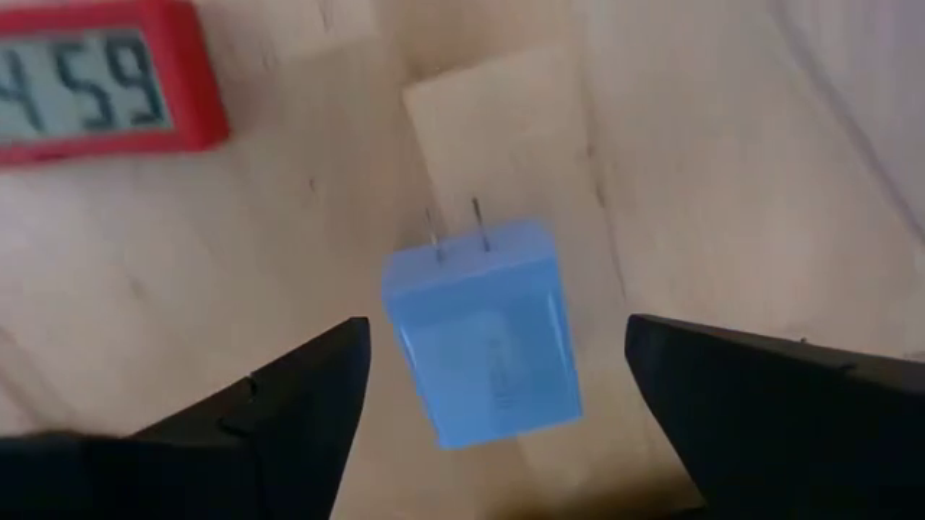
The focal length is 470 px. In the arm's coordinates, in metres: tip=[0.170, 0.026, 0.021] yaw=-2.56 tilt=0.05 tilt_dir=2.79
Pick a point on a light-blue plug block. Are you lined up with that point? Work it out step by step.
Light-blue plug block: pixel (484, 335)
Going straight down, the gripper lands at: (505, 333)
Error right in the image ≈ -0.005 m
Error up in the image ≈ 0.000 m
Image right, in the arm's axes = (cos(yaw), sin(yaw)) = (cos(-2.56), sin(-2.56)) = (-0.836, -0.549)
Image up, in the arm's axes = (-sin(yaw), cos(yaw)) = (0.549, -0.836)
Move = error right * image right + error up * image up = -0.005 * (-0.836, -0.549) + 0.000 * (0.549, -0.836) = (0.004, 0.003) m
Target = tip + move = (0.170, 0.026) + (0.004, 0.003) = (0.174, 0.029) m
Length of the move = sqrt(0.004^2 + 0.003^2) = 0.005 m
Lined up (within 0.02 m)? 0.005 < 0.02, so yes
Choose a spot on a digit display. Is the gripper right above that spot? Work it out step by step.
Digit display: pixel (88, 80)
Going straight down, the gripper lands at: (505, 333)
Error right in the image ≈ -0.094 m
Error up in the image ≈ 0.056 m
Image right, in the arm's axes = (cos(yaw), sin(yaw)) = (cos(-2.56), sin(-2.56)) = (-0.836, -0.549)
Image up, in the arm's axes = (-sin(yaw), cos(yaw)) = (0.549, -0.836)
Move = error right * image right + error up * image up = -0.094 * (-0.836, -0.549) + 0.056 * (0.549, -0.836) = (0.109, 0.005) m
Target = tip + move = (0.170, 0.026) + (0.109, 0.005) = (0.279, 0.031) m
Length of the move = sqrt(0.109^2 + 0.005^2) = 0.109 m
Lined up (within 0.02 m)? 0.109 >= 0.02, so no
